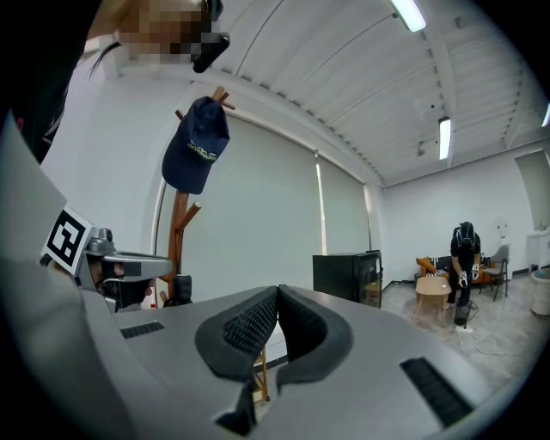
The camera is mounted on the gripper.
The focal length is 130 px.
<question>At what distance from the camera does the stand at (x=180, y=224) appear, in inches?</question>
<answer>The stand at (x=180, y=224) sits about 9.5 in away.</answer>
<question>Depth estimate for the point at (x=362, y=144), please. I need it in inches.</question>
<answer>Estimated at 78.5 in.</answer>
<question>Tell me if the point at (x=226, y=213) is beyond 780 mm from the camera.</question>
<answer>yes</answer>
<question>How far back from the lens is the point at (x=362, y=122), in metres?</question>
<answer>I'd say 1.531 m.</answer>
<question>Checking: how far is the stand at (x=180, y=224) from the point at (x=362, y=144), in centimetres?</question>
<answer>Just about 291.4 cm.</answer>
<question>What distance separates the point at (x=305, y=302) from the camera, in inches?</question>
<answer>The point at (x=305, y=302) sits about 3.0 in away.</answer>
